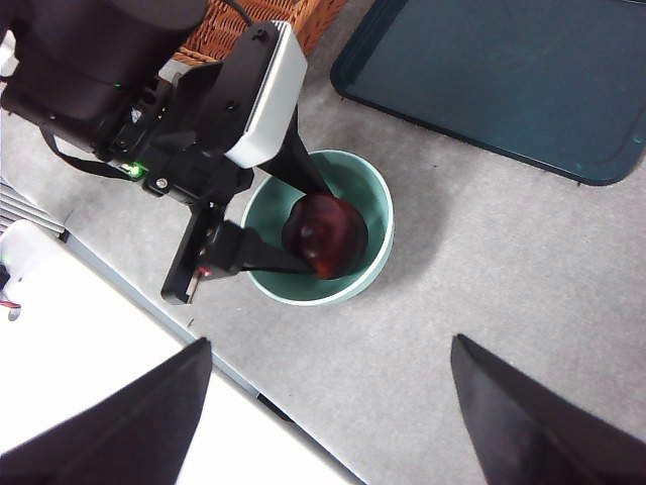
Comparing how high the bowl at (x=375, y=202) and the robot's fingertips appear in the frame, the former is higher.
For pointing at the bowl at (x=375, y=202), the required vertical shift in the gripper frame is down.
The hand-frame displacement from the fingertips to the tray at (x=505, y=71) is 141 mm to the right, 66 mm up and 291 mm forward.
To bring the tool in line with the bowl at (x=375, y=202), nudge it right.
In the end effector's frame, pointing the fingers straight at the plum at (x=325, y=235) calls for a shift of 4 mm to the left and 40 mm down.
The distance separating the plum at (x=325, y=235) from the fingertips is 198 mm.
